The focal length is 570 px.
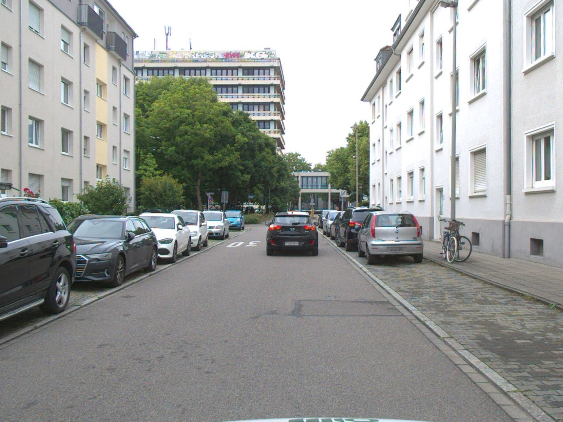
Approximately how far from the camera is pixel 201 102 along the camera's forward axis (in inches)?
2522

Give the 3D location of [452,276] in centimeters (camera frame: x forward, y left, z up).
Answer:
(1306, -397, -145)

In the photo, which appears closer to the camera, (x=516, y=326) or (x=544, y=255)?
(x=516, y=326)

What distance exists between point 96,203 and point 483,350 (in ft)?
91.4

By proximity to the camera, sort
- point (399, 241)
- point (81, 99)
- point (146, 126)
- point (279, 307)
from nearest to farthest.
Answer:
1. point (279, 307)
2. point (399, 241)
3. point (81, 99)
4. point (146, 126)

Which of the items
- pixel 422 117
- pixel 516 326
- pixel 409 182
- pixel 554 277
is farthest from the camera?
pixel 409 182

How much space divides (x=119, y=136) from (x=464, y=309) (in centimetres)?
3811

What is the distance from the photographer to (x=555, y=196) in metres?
13.6

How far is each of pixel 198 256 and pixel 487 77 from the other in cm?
1147

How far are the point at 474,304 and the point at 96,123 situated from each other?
33.4 meters

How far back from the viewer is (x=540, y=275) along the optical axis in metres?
12.0

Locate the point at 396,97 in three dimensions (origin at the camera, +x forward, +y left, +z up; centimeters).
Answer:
(3433, -700, 661)

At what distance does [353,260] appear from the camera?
17.6 meters

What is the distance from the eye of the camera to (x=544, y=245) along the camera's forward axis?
46.6 ft

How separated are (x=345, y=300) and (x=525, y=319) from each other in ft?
9.97

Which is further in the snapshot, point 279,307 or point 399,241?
point 399,241

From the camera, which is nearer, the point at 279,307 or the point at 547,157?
the point at 279,307

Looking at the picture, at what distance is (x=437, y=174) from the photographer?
24.5 m

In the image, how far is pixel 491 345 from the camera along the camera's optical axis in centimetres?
656

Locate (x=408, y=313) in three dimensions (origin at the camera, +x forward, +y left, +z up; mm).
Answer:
(8612, -1936, -1486)

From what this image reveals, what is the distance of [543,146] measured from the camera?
1462 centimetres

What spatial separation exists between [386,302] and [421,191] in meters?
18.6

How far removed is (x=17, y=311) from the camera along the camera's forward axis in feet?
25.5
